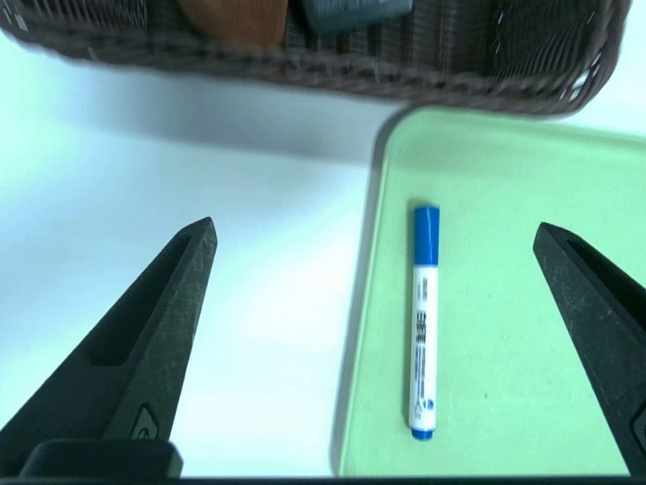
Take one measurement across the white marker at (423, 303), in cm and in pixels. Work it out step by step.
Physical size ≈ 14.4 cm
Opposite edges: (421, 440), (426, 206)
Size in pixels = √((426 - 421)² + (440 - 206)²) = 234 px
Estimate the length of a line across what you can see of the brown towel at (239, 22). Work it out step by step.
Physical size ≈ 5.0 cm
Opposite edges: (192, 22), (285, 22)
Size in pixels = 285 - 192 = 93 px
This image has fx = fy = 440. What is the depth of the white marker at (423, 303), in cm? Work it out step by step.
Depth = focal length · physical size / size in pixels = 440 · 14.4 / 234 = 27.1 cm
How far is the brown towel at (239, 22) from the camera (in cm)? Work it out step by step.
Depth = focal length · physical size / size in pixels = 440 · 5.0 / 93 = 23.7 cm
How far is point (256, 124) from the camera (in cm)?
29.4
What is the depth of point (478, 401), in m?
0.28
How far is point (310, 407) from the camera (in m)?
0.28
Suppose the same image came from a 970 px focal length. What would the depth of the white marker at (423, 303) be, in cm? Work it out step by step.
Depth = focal length · physical size / size in pixels = 970 · 14.4 / 234 = 59.7 cm
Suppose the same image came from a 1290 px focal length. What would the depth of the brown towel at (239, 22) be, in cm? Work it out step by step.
Depth = focal length · physical size / size in pixels = 1290 · 5.0 / 93 = 69.4 cm
